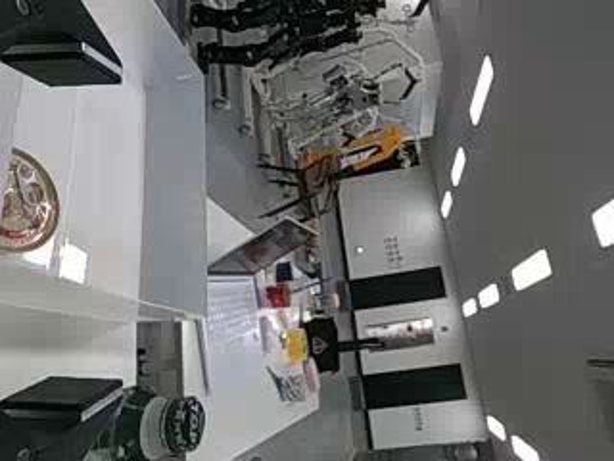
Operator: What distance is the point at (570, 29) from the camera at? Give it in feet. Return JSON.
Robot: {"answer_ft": 10.0}
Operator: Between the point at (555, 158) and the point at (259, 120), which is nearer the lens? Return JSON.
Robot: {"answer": "point at (555, 158)"}
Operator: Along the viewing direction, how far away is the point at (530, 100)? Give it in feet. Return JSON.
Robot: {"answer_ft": 12.3}
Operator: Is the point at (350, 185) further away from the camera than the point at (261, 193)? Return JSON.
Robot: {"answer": true}
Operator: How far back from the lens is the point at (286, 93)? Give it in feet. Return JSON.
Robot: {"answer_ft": 15.0}
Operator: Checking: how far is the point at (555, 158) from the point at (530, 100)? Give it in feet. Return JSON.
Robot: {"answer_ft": 2.2}
